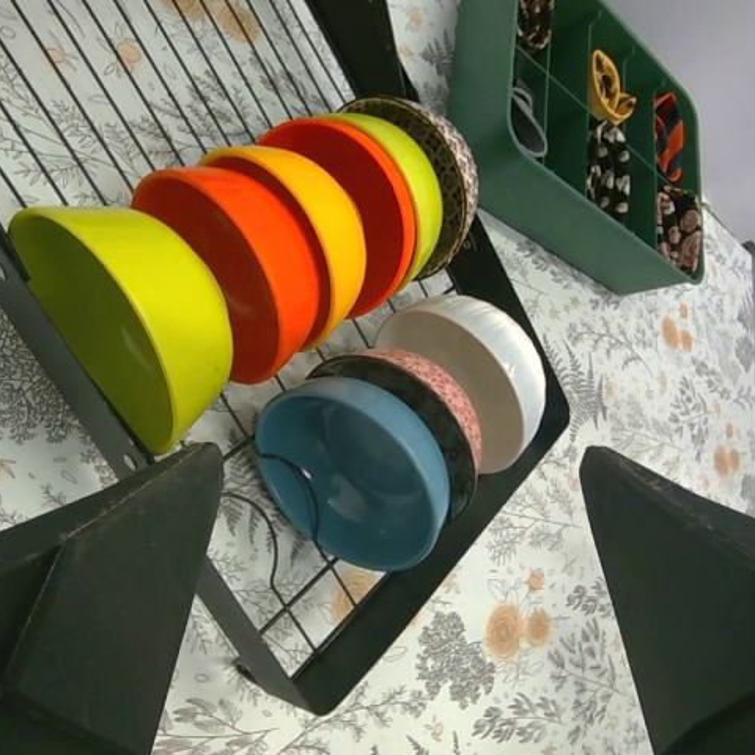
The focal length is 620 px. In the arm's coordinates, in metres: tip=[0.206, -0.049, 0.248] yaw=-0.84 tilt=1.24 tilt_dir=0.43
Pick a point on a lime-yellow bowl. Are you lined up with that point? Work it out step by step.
Lime-yellow bowl: at (126, 291)
Spot straight below the gripper: (110, 500)
Error right in the picture ≈ -0.038 m, ignoring height (the point only appears right of the landing spot because of the viewpoint)
Error up in the picture ≈ 0.067 m
Picture right, in the arm's axes = (cos(yaw), sin(yaw)) = (cos(-0.84), sin(-0.84)) = (0.667, -0.745)
Picture up, in the arm's axes = (-sin(yaw), cos(yaw)) = (0.745, 0.667)
Move = error right × picture right + error up × picture up = -0.038 × (0.667, -0.745) + 0.067 × (0.745, 0.667) = (0.025, 0.073) m
Target = tip + move = (0.206, -0.049) + (0.025, 0.073) = (0.231, 0.024) m
Distance to move = √(0.025² + 0.073²) = 0.077 m
Lined up (within 0.02 m)? 0.077 ≥ 0.02, so no
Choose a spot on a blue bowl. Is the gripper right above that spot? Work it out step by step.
Blue bowl: at (371, 463)
Spot straight below the gripper: (110, 500)
Error right in the picture ≈ 0.122 m
Error up in the picture ≈ 0.025 m
Picture right, in the arm's axes = (cos(yaw), sin(yaw)) = (cos(-0.84), sin(-0.84)) = (0.667, -0.745)
Picture up, in the arm's axes = (-sin(yaw), cos(yaw)) = (0.745, 0.667)
Move = error right × picture right + error up × picture up = 0.122 × (0.667, -0.745) + 0.025 × (0.745, 0.667) = (0.100, -0.074) m
Target = tip + move = (0.206, -0.049) + (0.100, -0.074) = (0.306, -0.123) m
Distance to move = √(0.100² + (-0.074)²) = 0.124 m
Lined up (within 0.02 m)? 0.124 ≥ 0.02, so no
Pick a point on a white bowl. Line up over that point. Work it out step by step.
White bowl: at (466, 334)
Spot straight below the gripper: (110, 500)
Error right in the picture ≈ 0.144 m
Error up in the picture ≈ 0.094 m
Picture right, in the arm's axes = (cos(yaw), sin(yaw)) = (cos(-0.84), sin(-0.84)) = (0.667, -0.745)
Picture up, in the arm's axes = (-sin(yaw), cos(yaw)) = (0.745, 0.667)
Move = error right × picture right + error up × picture up = 0.144 × (0.667, -0.745) + 0.094 × (0.745, 0.667) = (0.166, -0.045) m
Target = tip + move = (0.206, -0.049) + (0.166, -0.045) = (0.372, -0.094) m
Distance to move = √(0.166² + (-0.045)²) = 0.172 m
Lined up already (within 0.02 m)? 0.172 ≥ 0.02, so no
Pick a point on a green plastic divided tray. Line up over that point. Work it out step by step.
Green plastic divided tray: at (535, 195)
Spot straight below the gripper: (110, 500)
Error right in the picture ≈ 0.279 m
Error up in the picture ≈ 0.257 m
Picture right, in the arm's axes = (cos(yaw), sin(yaw)) = (cos(-0.84), sin(-0.84)) = (0.667, -0.745)
Picture up, in the arm's axes = (-sin(yaw), cos(yaw)) = (0.745, 0.667)
Move = error right × picture right + error up × picture up = 0.279 × (0.667, -0.745) + 0.257 × (0.745, 0.667) = (0.378, -0.036) m
Target = tip + move = (0.206, -0.049) + (0.378, -0.036) = (0.584, -0.085) m
Distance to move = √(0.378² + (-0.036)²) = 0.380 m
Lined up already (within 0.02 m)? 0.380 ≥ 0.02, so no
